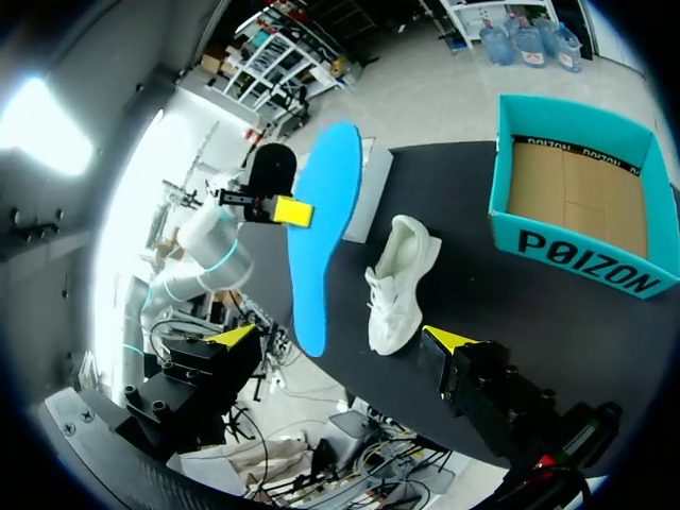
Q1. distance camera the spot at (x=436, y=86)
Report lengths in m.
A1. 1.63 metres

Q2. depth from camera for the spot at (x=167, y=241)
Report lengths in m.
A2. 3.20 metres

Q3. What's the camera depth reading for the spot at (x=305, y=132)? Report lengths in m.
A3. 3.10 metres

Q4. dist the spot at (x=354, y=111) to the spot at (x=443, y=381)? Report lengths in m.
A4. 2.94 metres

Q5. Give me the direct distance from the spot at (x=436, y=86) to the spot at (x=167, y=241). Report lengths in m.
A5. 4.62 metres

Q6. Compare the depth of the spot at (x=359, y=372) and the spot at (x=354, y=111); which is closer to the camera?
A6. the spot at (x=359, y=372)

